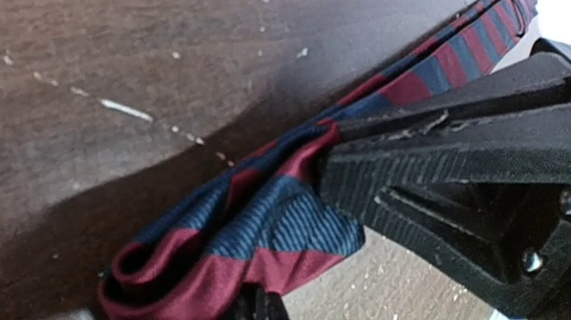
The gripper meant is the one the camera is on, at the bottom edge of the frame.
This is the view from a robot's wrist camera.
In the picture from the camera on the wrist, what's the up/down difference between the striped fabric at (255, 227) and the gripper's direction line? up 26 mm
